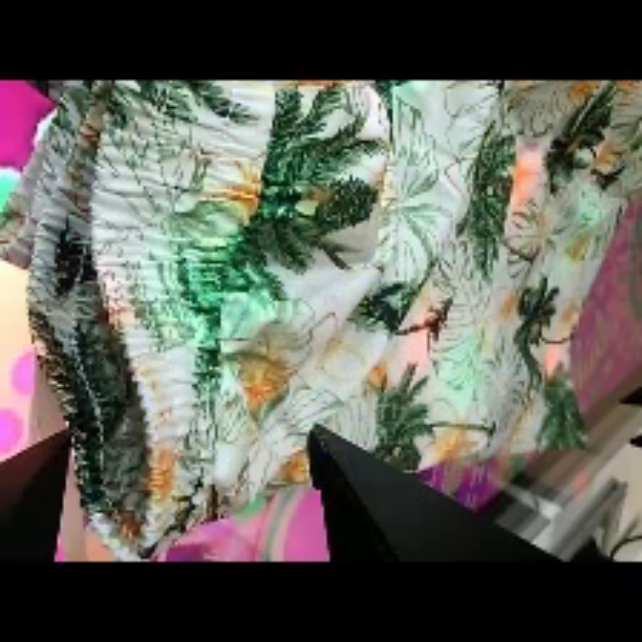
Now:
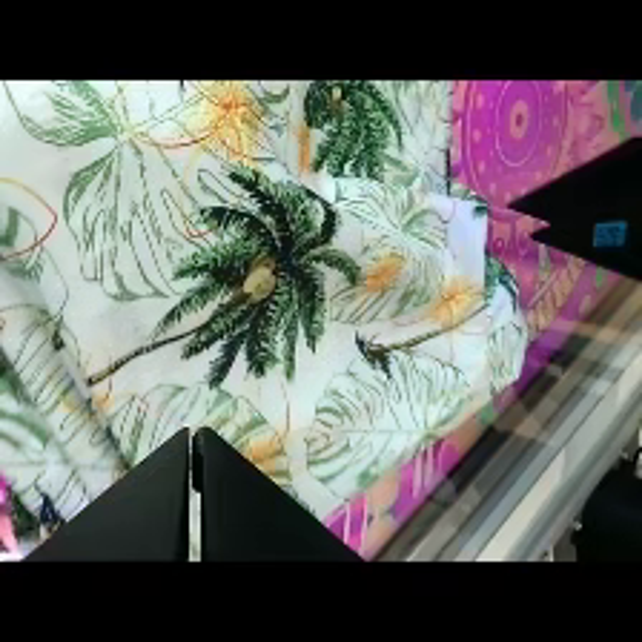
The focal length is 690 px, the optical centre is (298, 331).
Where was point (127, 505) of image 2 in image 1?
on the gripper
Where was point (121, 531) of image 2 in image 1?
on the gripper
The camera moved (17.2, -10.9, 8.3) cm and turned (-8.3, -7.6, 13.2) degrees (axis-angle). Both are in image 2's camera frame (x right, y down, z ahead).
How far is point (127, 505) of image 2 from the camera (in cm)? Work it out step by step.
In image 1: it moves with the camera, so can't triangulate
Estimated depth ≈ 11.6 cm
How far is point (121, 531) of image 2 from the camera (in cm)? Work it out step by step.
In image 1: it moves with the camera, so can't triangulate
Estimated depth ≈ 10.7 cm
